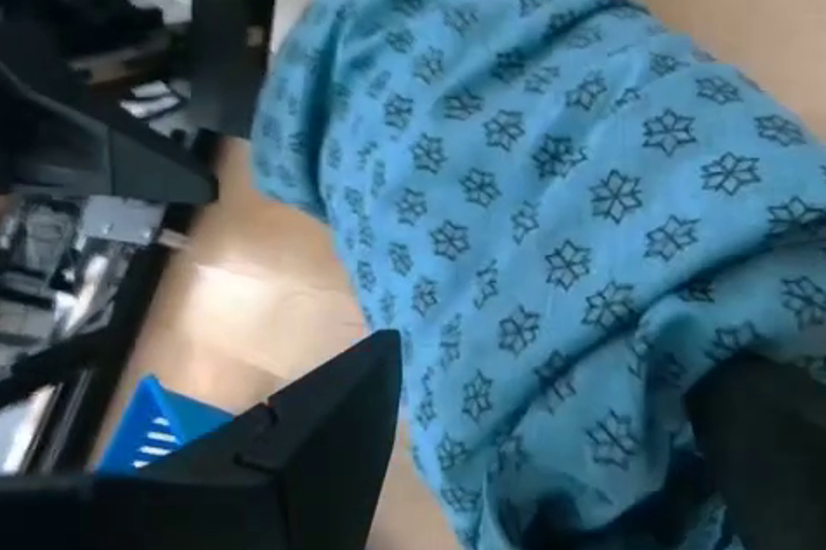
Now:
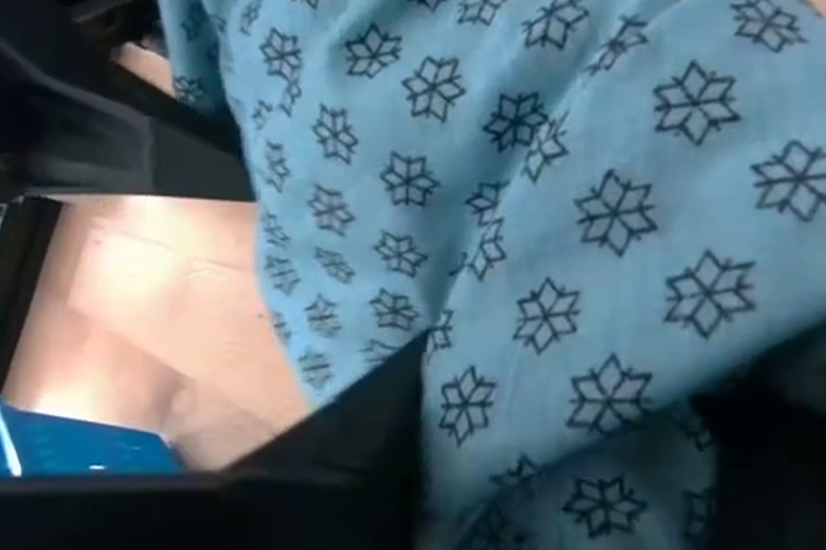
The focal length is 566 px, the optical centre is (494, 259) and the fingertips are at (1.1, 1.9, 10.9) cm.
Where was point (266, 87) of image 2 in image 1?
[380, 132]
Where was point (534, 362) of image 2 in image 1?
[563, 295]
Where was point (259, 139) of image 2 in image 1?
[366, 165]
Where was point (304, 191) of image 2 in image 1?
[396, 194]
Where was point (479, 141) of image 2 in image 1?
[530, 166]
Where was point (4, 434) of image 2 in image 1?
[161, 403]
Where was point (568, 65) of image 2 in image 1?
[591, 119]
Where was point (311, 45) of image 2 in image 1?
[420, 101]
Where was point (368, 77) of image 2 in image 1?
[460, 120]
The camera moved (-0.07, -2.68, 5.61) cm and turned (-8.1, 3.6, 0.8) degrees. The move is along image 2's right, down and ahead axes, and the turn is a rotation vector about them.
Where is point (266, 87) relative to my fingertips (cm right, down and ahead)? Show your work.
Match in image 1: (380, 132)
Lens distortion: small
Corrected for the turn = (380, 132) rotated by (8.1, -3.6, -0.8) degrees = (334, 44)
Shift in x = 334 − 266 = 68 px
Pixels from centre = 334 − 494 = -160 px
Depth = (focal length × move right − pixels from centre × move ahead) ÷ shift = (566 × (-0.07) − (-160) × 5.61) ÷ 68 = (-39.62 − (-897.6)) ÷ 68 = 857.98 ÷ 68 = 12.6 cm
Right of the camera = (x − centre x) × depth ÷ focal length = (266 − 494) × 12.6 ÷ 566 = -5.1 cm
Down from the camera = (y − centre y) × depth ÷ focal length = (87 − 259) × 12.6 ÷ 566 = -3.8 cm
Offset = (right, down, depth) − fingertips = (-5.1, -3.8, 12.6) − (1.1, 1.9, 10.9) = (-6.2, -5.7, 1.7) cm
Would the fingertips close on that exact spot? no
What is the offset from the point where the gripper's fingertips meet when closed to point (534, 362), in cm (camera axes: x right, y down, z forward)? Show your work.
Match in image 1: (563, 295)
Lens distortion: small
Corrected for the turn = (563, 295) rotated by (8.1, -3.6, -0.8) degrees = (527, 214)
Shift in y = 214 − 362 = -148 px
Pixels from centre = 214 − 259 = -45 px
Depth = (focal length × move down − pixels from centre × move ahead) ÷ shift = (566 × (-2.68) − (-45) × 5.61) ÷ (-148) = (-1516.88 − (-252.45)) ÷ (-148) = -1264.43 ÷ (-148) = 8.5 cm
Right of the camera = (x − centre x) × depth ÷ focal length = (534 − 494) × 8.5 ÷ 566 = 0.6 cm
Down from the camera = (y − centre y) × depth ÷ focal length = (362 − 259) × 8.5 ÷ 566 = 1.5 cm
Offset = (right, down, depth) − fingertips = (0.6, 1.5, 8.5) − (1.1, 1.9, 10.9) = (-0.5, -0.4, -2.4) cm
Would the fingertips close on that exact spot? maybe
